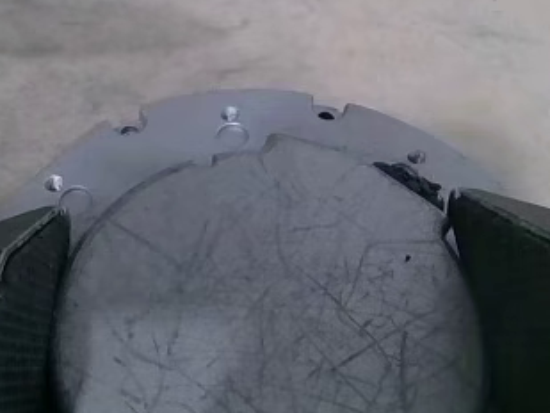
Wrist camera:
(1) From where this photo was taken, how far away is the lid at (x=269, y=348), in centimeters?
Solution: 9.0 centimeters
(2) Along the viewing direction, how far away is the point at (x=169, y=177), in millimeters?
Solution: 106 millimeters
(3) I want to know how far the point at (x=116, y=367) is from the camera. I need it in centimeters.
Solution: 8.7 centimeters
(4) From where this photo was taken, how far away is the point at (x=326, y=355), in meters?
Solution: 0.090 meters
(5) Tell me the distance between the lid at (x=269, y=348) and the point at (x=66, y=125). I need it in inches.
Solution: 3.4 inches
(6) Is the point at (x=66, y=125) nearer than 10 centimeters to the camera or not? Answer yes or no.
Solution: No
